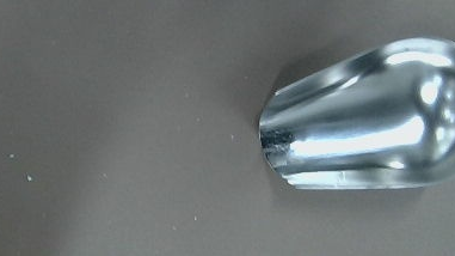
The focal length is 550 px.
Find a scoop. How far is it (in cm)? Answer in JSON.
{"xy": [401, 114], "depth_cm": 36.5}
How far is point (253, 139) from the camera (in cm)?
38.6
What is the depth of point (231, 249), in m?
0.386
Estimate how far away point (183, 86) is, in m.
0.381
